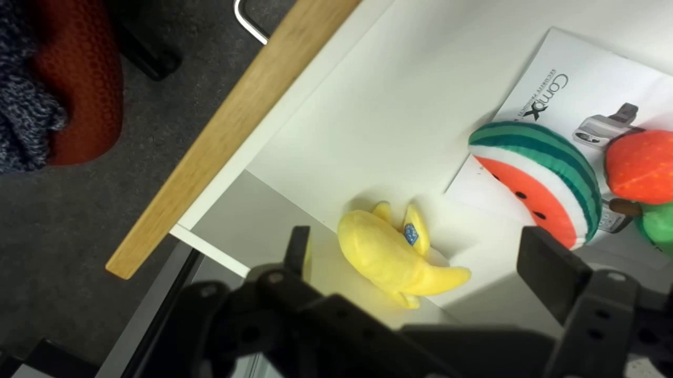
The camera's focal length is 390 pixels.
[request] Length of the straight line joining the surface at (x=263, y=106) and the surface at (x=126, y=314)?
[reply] Approx. 213.5 centimetres
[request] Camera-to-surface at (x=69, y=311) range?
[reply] Approx. 201.0 centimetres
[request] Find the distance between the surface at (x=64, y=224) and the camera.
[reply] Approx. 157.1 centimetres
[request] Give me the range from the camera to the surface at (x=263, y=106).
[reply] Approx. 16.7 centimetres
